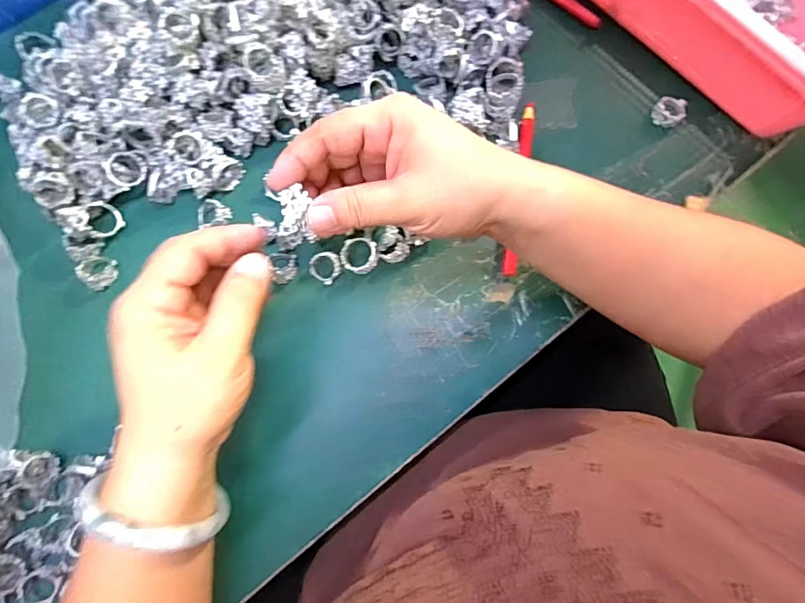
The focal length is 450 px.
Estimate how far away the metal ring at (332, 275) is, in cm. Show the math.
Edges: (325, 251), (325, 285)
True size ≈ 2.4 cm
Size in the image = 285 − 251 = 34 px
Depth = focal length × true size / size in the image = 450 × 2.4 / 34 = 31.8 cm
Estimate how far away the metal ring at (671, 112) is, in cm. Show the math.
Edges: (650, 112), (687, 112)
True size ≈ 2.9 cm
Size in the image = 687 − 650 = 37 px
Depth = focal length × true size / size in the image = 450 × 2.9 / 37 = 35.3 cm
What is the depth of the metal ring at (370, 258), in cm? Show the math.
Edges: (339, 255), (379, 255)
True size ≈ 2.8 cm
Size in the image = 379 − 339 = 40 px
Depth = focal length × true size / size in the image = 450 × 2.8 / 40 = 31.5 cm
